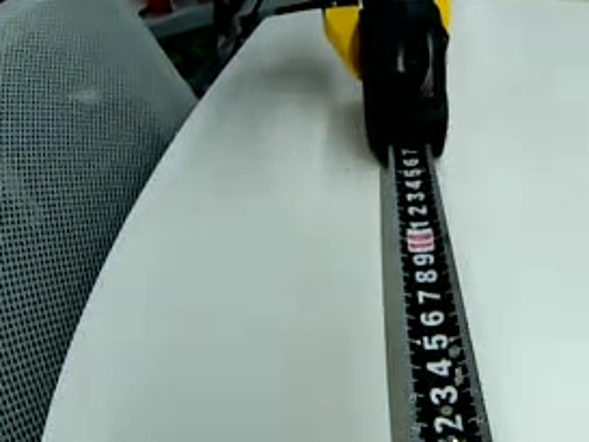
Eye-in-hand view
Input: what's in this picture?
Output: A black tape measure blade with white numbers runs out from a black and yellow body over a white surface, with grey mesh material on the left.
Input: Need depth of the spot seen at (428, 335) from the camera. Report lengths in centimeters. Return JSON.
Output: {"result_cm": 15.0}
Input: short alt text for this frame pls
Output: Black tape measure extended over a white surface
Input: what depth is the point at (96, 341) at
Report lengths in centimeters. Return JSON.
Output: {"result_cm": 19.9}
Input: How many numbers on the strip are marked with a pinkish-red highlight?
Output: Just one number has the pinkish-red highlight.
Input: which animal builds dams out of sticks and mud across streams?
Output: The beaver
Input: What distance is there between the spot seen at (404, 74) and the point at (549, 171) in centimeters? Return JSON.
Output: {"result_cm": 9.4}
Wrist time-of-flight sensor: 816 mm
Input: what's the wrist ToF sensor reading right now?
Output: The wrist time-of-flight sensor reads 816 mm.
